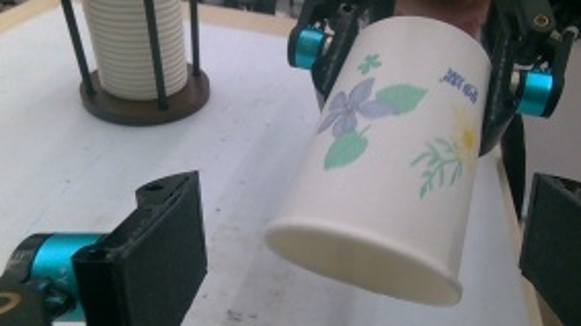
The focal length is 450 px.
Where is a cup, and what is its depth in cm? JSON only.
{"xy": [368, 226], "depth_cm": 10.9}
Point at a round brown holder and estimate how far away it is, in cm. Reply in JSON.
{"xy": [138, 113], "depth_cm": 35.3}
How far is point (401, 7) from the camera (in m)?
0.197
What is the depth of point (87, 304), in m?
0.069
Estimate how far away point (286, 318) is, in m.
0.239
